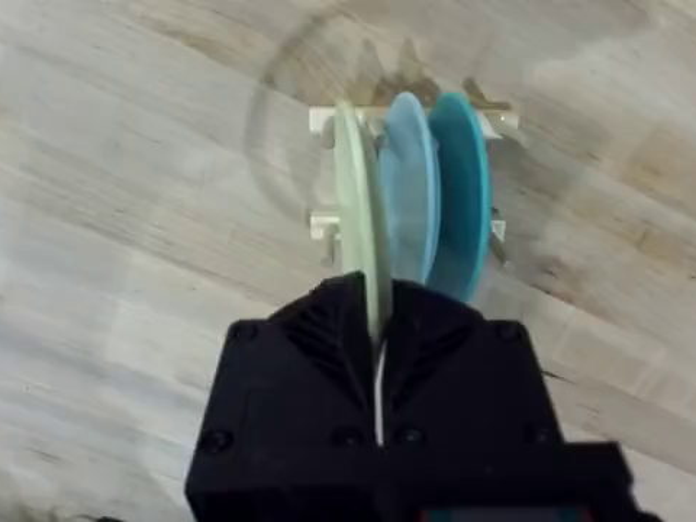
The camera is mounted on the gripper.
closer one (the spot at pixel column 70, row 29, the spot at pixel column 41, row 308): the spot at pixel column 70, row 29
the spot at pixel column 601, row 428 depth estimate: 41.9 cm
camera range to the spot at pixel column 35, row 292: 37.6 cm
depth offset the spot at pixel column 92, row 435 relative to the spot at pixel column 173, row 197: 7.5 cm
